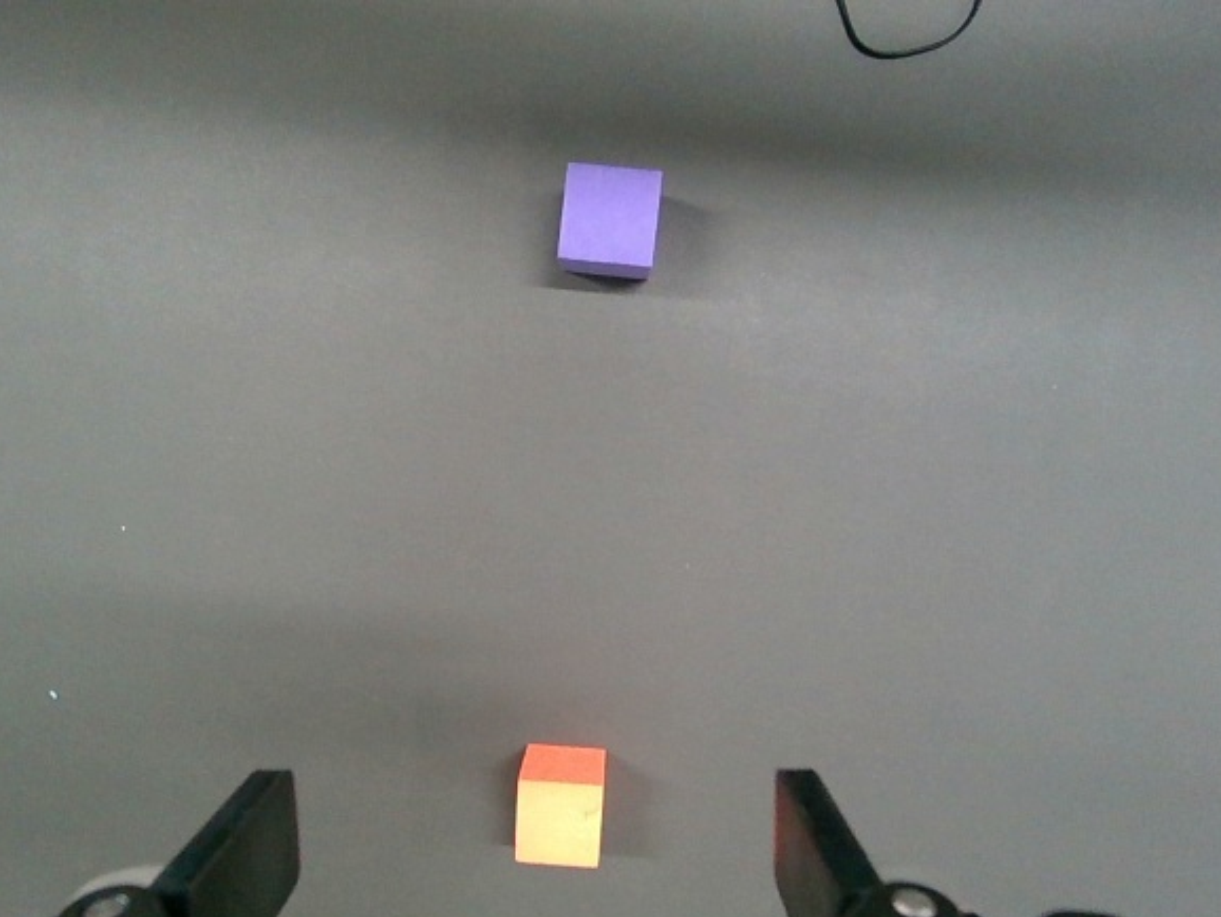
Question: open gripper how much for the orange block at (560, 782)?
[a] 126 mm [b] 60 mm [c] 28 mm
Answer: [b]

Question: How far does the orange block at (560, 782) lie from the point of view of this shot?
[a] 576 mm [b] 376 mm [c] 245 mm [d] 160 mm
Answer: [a]

